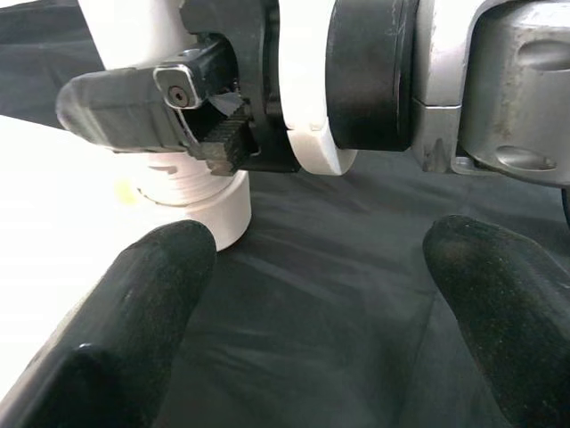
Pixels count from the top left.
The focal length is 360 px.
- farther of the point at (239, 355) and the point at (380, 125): the point at (239, 355)
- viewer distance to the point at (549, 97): 6.6 centimetres
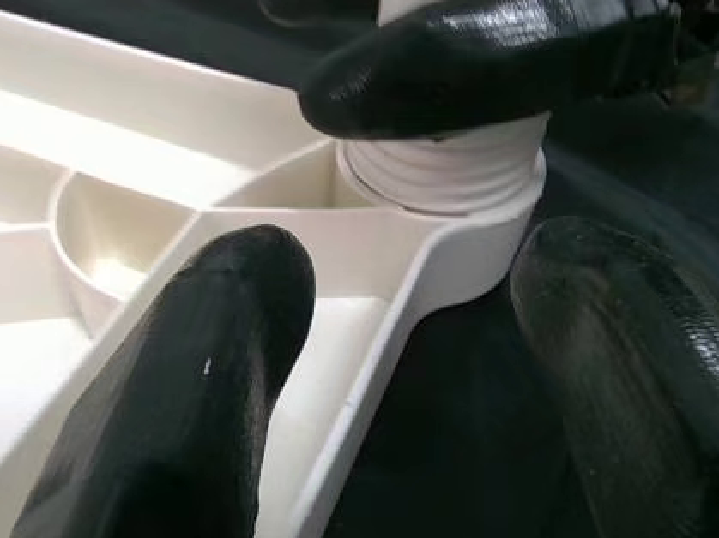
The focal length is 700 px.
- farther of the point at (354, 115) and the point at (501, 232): the point at (501, 232)
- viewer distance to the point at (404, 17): 12.0 centimetres
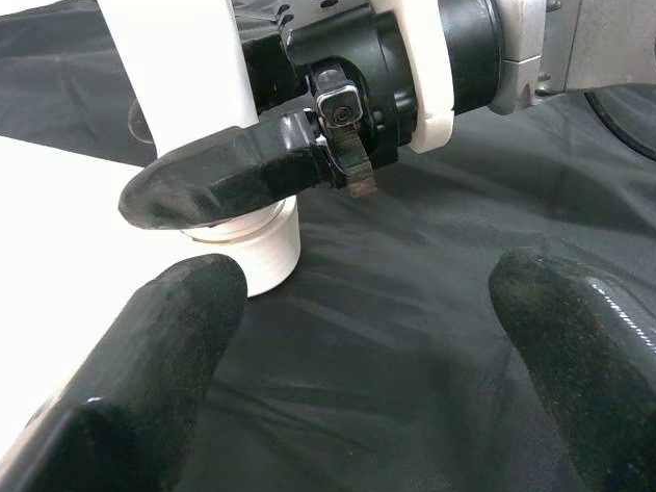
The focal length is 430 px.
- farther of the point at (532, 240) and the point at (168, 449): the point at (532, 240)
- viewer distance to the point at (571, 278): 7.2 centimetres
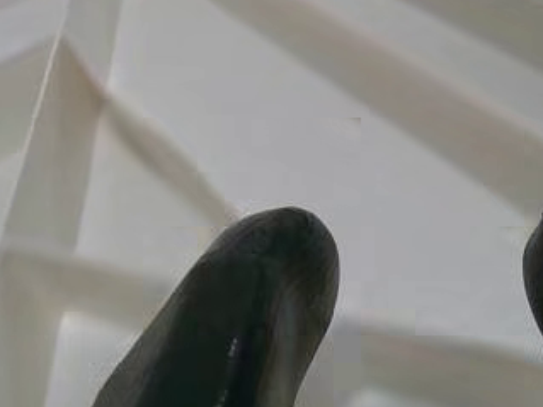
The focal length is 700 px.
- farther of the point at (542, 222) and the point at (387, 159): the point at (387, 159)
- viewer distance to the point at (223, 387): 6.2 centimetres
